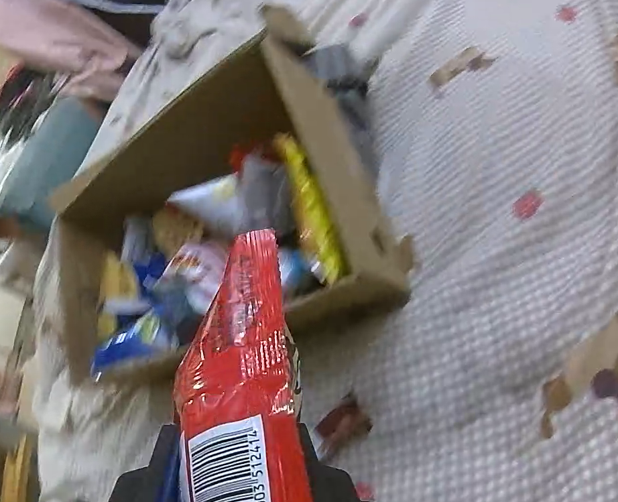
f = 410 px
the surface at x=195, y=460 camera distance ... 81 mm.
measured depth of the box at x=182, y=120 ... 313 mm.
